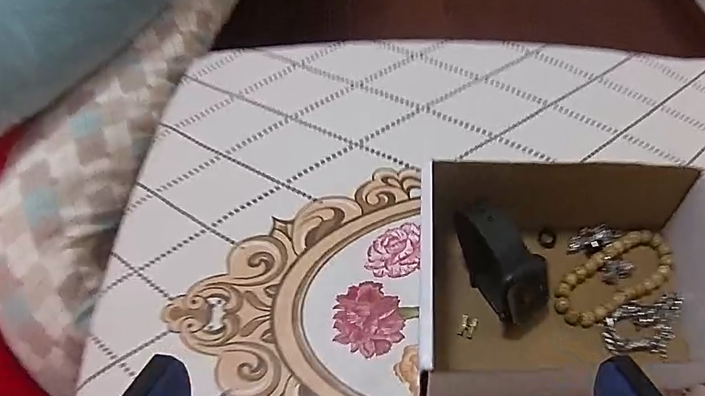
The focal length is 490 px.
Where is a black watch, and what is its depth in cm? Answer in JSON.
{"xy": [512, 280], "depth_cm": 25.1}
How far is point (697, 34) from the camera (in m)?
1.120
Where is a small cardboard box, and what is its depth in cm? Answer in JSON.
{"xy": [463, 373], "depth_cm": 20.6}
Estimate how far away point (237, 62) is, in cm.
43.3
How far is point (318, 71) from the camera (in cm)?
41.8
